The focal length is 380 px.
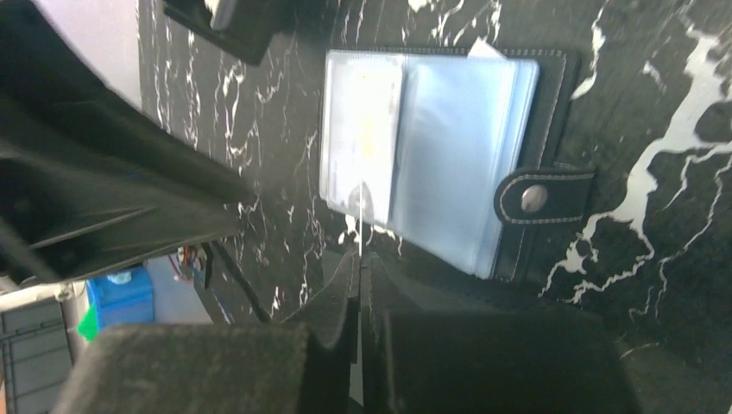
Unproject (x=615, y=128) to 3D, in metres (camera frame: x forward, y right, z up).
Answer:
(0.133, 0.089, 0.029)

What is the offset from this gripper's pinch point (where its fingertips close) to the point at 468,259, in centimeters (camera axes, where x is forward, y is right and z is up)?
(2.8, 5.0, -0.4)

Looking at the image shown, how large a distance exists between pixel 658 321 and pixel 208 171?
19.9cm

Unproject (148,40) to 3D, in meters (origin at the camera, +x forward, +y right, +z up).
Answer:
(0.558, -0.328, 0.257)

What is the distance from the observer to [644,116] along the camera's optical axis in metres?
0.126

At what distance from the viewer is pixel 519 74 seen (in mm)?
144

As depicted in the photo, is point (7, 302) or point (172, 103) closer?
point (172, 103)

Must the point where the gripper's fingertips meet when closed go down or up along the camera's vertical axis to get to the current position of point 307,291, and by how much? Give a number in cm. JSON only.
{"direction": "down", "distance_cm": 4.9}

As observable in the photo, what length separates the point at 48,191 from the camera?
148 mm

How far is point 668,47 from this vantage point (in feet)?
0.390

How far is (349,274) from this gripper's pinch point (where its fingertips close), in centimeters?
3.7

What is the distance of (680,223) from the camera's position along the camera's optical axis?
12.4 centimetres

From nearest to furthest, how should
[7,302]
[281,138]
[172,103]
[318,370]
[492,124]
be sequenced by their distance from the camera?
1. [318,370]
2. [492,124]
3. [281,138]
4. [172,103]
5. [7,302]

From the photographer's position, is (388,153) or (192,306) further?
(192,306)

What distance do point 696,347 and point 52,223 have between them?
25.0 centimetres

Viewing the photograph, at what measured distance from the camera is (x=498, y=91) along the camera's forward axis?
0.152 meters

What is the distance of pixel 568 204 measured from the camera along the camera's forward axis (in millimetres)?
134

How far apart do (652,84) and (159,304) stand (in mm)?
935

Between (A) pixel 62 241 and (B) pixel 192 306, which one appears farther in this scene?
(B) pixel 192 306

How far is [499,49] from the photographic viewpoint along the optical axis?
160mm

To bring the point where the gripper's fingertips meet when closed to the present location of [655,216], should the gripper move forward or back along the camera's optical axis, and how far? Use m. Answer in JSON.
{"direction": "back", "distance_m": 0.021}

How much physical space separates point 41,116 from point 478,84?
18.7 centimetres

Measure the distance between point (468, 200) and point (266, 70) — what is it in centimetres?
22.2

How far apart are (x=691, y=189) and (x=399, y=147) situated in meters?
0.122

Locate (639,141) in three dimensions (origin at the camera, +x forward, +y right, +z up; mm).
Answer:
(128, 95, 24)

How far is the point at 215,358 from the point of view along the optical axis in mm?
31

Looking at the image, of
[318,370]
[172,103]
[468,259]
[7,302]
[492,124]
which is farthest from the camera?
[7,302]
